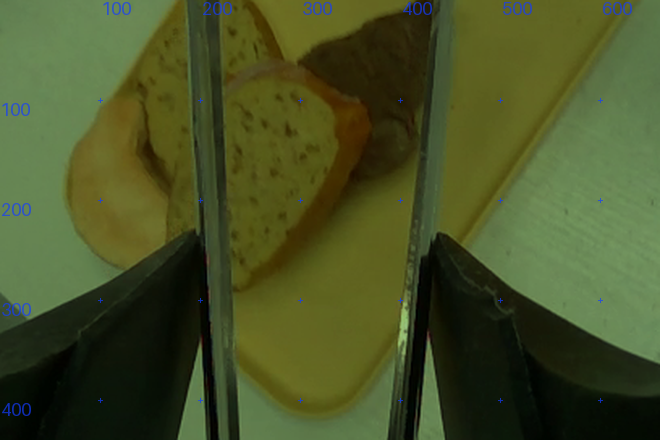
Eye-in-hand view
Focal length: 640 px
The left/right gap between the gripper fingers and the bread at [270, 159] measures 1 inch to the left.
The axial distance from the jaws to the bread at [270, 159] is 4 inches.
